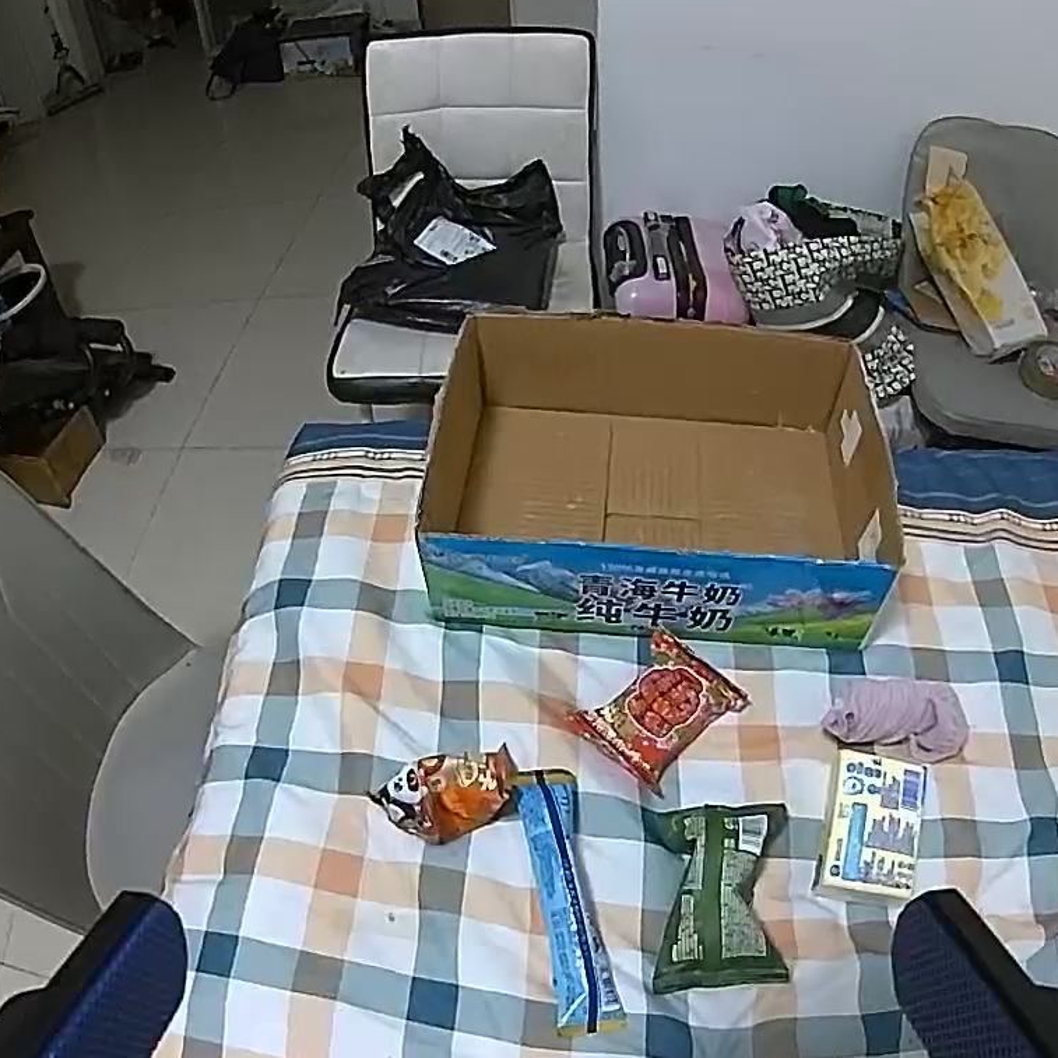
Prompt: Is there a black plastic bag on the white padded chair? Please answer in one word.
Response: Yes

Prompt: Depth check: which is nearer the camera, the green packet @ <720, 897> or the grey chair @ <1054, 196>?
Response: green packet

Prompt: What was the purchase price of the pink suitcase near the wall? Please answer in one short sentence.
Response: The price of the suitcase cannot be determined from the photo.

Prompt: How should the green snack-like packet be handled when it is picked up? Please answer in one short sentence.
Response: It should be gripped gently so that the packet is not burst or its contents crushed.

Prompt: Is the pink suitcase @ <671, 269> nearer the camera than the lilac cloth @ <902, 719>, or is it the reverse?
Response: lilac cloth

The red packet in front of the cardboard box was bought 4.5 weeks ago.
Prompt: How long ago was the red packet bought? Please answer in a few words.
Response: 4.5 weeks ago

